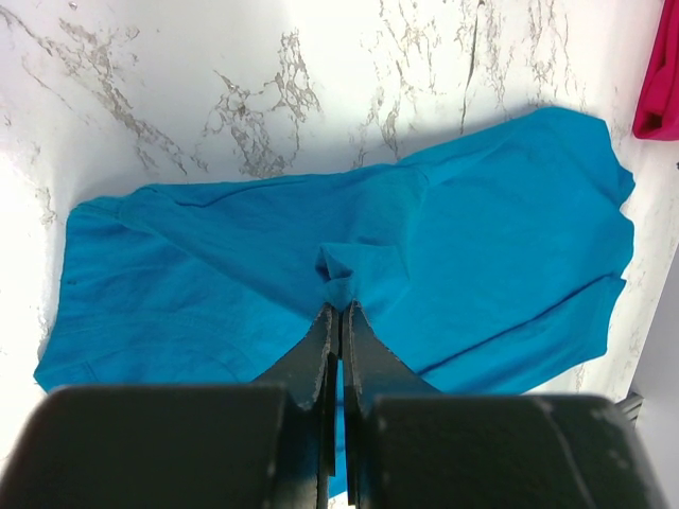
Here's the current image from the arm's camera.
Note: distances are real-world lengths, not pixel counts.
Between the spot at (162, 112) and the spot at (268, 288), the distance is 11.6cm.
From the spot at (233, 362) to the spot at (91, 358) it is 8.6cm.
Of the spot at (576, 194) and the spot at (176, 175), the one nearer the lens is the spot at (176, 175).
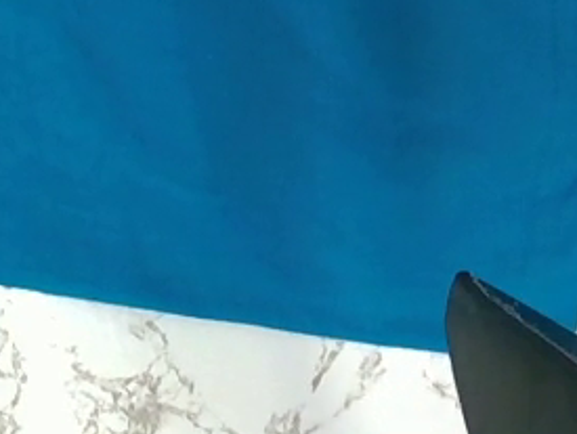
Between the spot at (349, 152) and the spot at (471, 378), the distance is 10.6cm.
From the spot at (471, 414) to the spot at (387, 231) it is 10.4cm.
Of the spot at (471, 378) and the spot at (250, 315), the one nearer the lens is the spot at (471, 378).
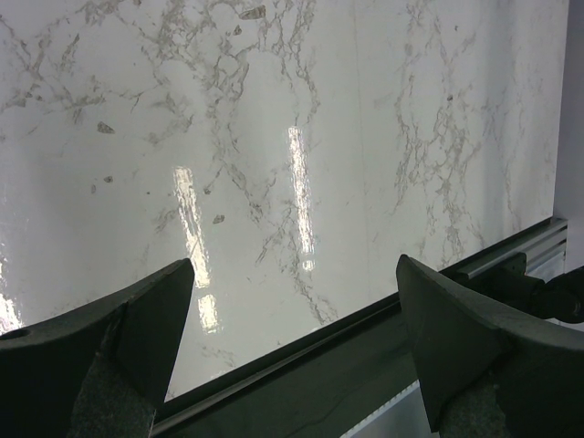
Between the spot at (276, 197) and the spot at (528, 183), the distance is 51.5cm.
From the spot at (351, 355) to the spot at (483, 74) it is 41.2cm.
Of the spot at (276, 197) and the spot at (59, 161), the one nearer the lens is the spot at (59, 161).
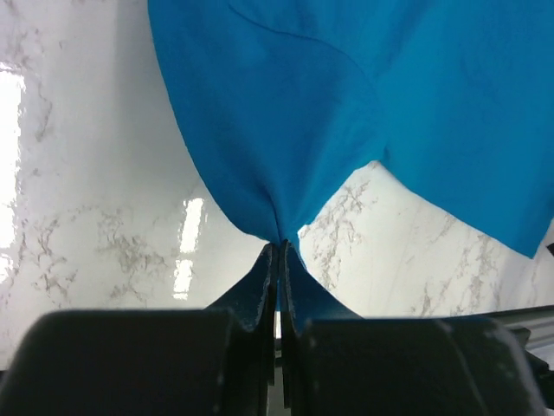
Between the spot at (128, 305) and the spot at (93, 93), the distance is 13.3cm.
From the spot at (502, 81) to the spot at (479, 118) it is 4.4cm.
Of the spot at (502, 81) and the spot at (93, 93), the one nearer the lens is the spot at (93, 93).
